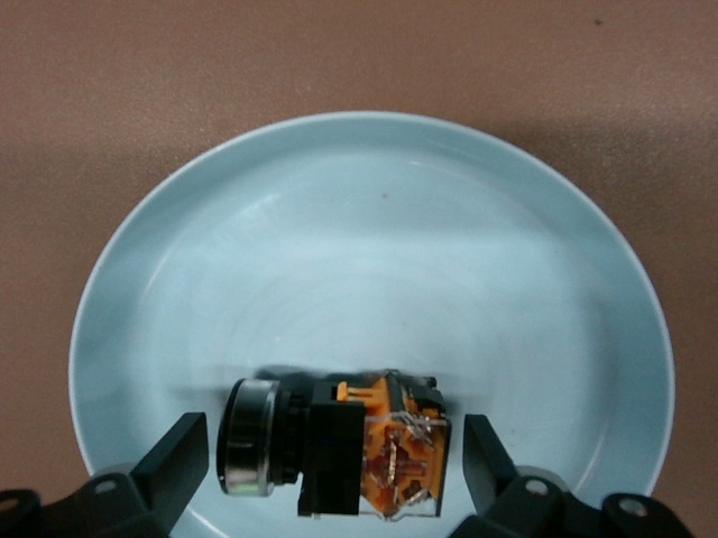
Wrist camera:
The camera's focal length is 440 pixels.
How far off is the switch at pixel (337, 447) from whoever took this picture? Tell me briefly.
In camera coordinates, the switch at pixel (337, 447) has a depth of 12.8 cm.
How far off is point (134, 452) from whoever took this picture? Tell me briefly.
In camera coordinates, point (134, 452) has a depth of 15.4 cm.
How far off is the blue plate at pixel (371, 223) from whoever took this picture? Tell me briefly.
In camera coordinates, the blue plate at pixel (371, 223) has a depth of 13.6 cm.
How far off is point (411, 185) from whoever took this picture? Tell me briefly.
In camera coordinates, point (411, 185) has a depth of 13.1 cm.
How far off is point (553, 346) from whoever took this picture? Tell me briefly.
In camera coordinates, point (553, 346) has a depth of 14.2 cm.
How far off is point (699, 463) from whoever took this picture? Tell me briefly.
In camera coordinates, point (699, 463) has a depth of 15.6 cm.
